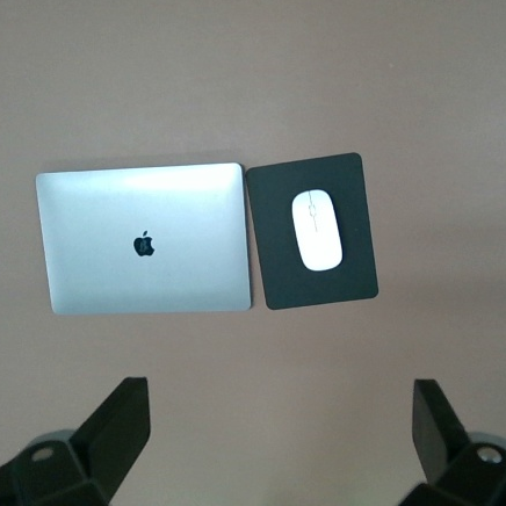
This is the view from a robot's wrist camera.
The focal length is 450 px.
What is the depth value of the laptop?
around 0.649 m

How wide should I open the fingers to get around the laptop?
around 0.209 m

How wide is the white mouse, so I know how far to open the claw?
around 0.058 m

How long is the laptop please?
around 0.304 m

The white mouse — real length?
around 0.114 m

